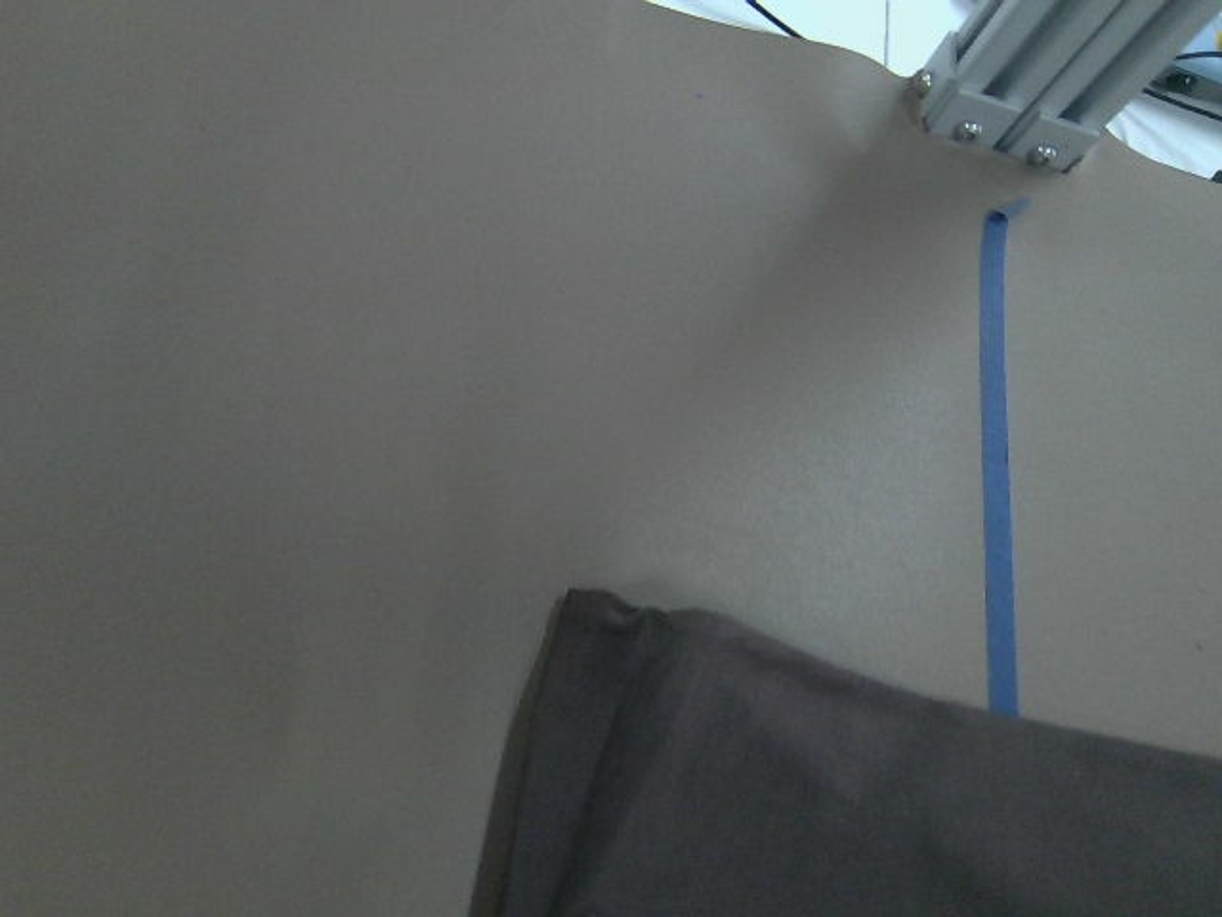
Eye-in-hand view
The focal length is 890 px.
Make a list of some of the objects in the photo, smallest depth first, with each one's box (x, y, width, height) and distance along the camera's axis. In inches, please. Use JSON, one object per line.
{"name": "dark gray cloth", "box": [500, 592, 722, 325], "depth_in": 9.4}
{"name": "blue tape strip", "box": [980, 199, 49, 517], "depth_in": 11.9}
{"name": "aluminum profile frame", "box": [915, 0, 307, 172], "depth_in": 12.5}

